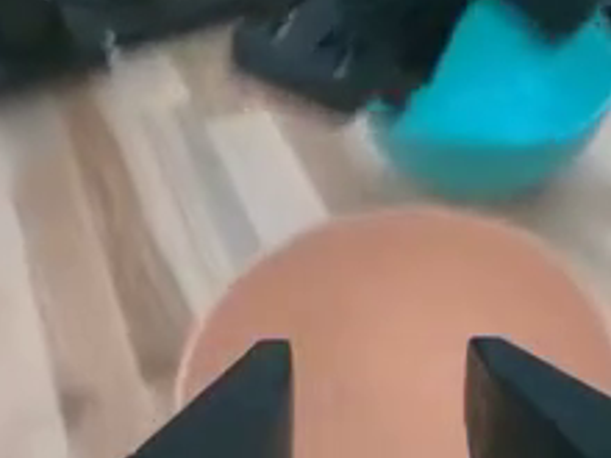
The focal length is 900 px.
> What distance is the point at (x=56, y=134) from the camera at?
60.4 cm
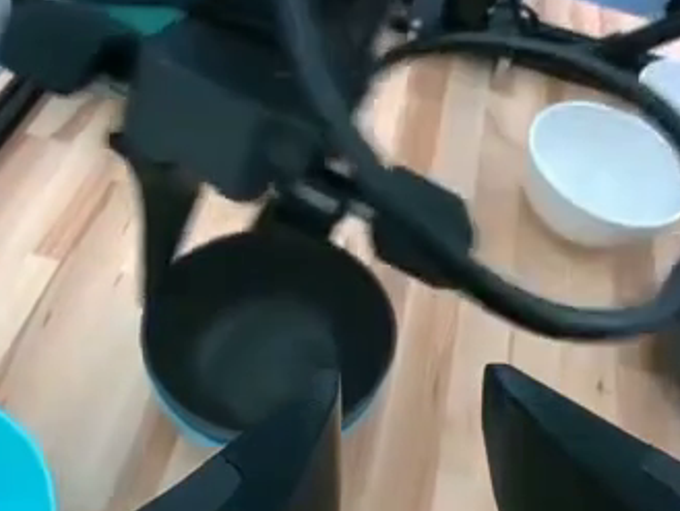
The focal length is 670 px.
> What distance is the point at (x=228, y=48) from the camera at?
20.1 cm
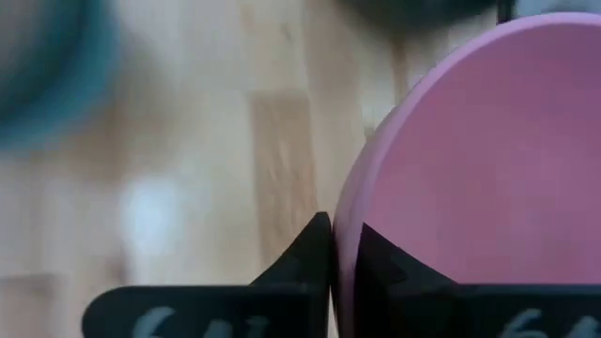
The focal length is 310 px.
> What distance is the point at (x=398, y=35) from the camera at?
25.4 cm
